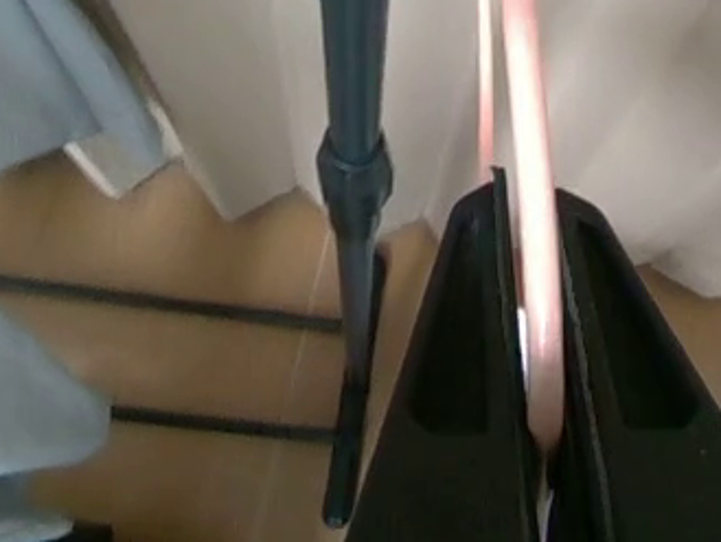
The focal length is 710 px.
If I'm looking through this camera, how far away is point (x=290, y=62)?
Answer:
66.8cm
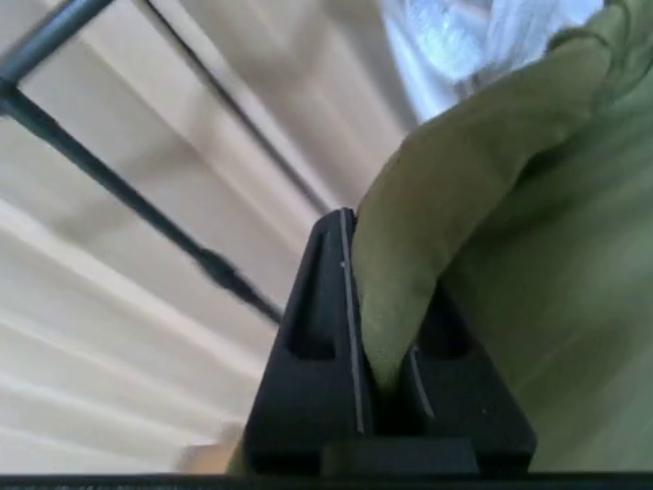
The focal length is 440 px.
If I'm looking through this camera, how far away is point (x=267, y=283)?
Answer:
99.8cm
